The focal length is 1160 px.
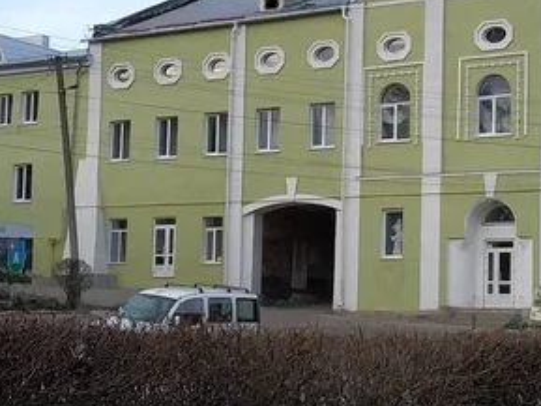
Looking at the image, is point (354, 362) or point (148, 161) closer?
point (354, 362)

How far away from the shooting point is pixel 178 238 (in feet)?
139

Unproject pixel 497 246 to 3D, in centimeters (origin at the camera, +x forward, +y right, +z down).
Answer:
(3634, 715, 136)

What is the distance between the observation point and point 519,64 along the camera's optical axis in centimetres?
3599

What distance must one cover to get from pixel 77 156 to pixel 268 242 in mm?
8455

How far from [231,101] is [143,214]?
18.0ft

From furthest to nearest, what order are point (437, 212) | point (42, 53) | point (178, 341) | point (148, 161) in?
point (42, 53) > point (148, 161) > point (437, 212) > point (178, 341)

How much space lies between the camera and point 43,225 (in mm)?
45765

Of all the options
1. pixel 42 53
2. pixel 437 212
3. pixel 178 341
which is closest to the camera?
pixel 178 341

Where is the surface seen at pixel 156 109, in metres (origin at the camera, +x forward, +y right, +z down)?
(43.50, -4.23, -3.48)

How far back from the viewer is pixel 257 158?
135ft

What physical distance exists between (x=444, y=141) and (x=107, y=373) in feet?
108

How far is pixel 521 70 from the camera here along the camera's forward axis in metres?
36.0

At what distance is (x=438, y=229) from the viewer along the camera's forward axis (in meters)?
36.6

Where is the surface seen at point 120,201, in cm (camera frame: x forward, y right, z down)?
(4399, -561, -7)

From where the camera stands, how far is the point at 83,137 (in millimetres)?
45049

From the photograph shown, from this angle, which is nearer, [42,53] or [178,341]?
[178,341]

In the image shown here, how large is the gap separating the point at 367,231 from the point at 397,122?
12.3 ft

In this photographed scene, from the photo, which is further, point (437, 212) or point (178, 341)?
point (437, 212)

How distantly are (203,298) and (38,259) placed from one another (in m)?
25.6

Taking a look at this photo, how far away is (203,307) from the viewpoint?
21.0 metres

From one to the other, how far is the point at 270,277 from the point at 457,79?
10.5m

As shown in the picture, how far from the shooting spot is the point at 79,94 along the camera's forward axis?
149 feet
